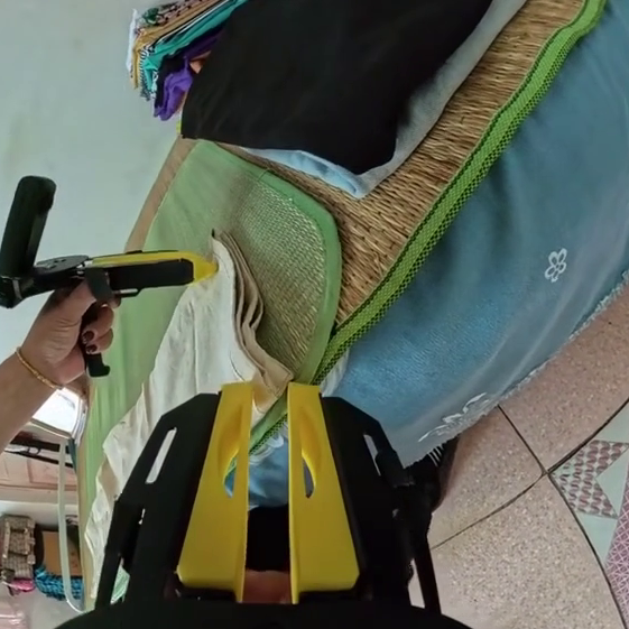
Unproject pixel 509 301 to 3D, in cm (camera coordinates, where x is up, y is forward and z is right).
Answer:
(1.6, 21.1, 14.1)

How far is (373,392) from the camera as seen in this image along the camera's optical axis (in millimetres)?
236

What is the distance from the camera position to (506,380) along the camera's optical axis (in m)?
0.314

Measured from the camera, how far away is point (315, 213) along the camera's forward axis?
274mm

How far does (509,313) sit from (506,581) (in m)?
0.714

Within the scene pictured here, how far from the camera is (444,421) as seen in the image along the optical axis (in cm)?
31.1

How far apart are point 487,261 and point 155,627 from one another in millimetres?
234

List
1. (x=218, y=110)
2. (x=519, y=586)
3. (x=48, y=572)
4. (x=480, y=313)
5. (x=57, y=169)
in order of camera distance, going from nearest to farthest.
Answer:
(x=480, y=313) < (x=218, y=110) < (x=519, y=586) < (x=57, y=169) < (x=48, y=572)

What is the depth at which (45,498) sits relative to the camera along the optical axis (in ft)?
5.519

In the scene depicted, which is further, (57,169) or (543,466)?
(57,169)

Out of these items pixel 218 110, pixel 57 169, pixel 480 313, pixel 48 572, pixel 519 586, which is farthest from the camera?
pixel 48 572

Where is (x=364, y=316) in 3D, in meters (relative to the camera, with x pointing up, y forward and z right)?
(-0.001, 0.211, 0.033)

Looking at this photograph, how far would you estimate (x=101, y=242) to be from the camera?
3.526 ft

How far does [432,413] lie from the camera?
272 mm

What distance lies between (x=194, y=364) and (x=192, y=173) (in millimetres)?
518

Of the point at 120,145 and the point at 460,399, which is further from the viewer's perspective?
the point at 120,145

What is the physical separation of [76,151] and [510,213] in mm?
1267

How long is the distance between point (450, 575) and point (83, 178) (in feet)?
5.523

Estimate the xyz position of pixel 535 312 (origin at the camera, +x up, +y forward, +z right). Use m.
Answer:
(0.012, 0.231, 0.182)

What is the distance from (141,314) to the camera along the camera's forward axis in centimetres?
65.0

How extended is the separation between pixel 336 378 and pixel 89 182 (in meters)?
1.217

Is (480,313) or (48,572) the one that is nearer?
(480,313)

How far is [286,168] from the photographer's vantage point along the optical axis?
35.5 cm
